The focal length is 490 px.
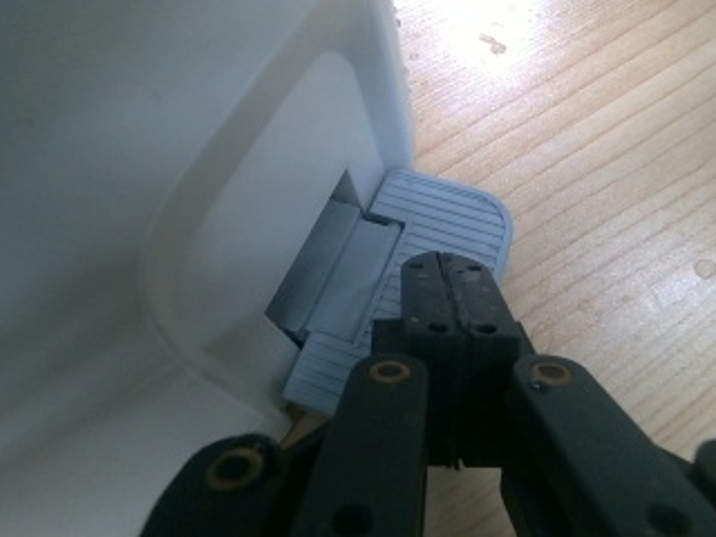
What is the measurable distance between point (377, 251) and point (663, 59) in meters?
0.121

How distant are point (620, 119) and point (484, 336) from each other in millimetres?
113

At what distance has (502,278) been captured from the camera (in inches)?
5.10

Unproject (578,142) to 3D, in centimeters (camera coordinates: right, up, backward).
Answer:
(6.9, 3.9, -14.7)

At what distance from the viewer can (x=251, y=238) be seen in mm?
90

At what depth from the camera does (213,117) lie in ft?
0.223

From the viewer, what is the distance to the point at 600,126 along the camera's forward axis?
14.8 centimetres

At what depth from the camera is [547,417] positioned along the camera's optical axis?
0.195 feet

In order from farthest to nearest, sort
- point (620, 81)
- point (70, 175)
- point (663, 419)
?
point (620, 81) > point (663, 419) > point (70, 175)

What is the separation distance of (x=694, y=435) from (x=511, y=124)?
0.104 meters

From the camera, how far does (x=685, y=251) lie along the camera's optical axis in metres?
0.121

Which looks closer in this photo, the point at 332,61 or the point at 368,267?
the point at 332,61

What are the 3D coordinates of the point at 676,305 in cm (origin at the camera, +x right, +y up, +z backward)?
(8.0, -0.9, -11.5)

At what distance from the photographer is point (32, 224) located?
56mm

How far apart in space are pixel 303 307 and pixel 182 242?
0.051 m

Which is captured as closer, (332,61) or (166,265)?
(166,265)

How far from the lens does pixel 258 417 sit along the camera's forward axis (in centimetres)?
10.2

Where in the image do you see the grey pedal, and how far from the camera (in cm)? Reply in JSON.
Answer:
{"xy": [444, 218], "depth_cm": 12.7}
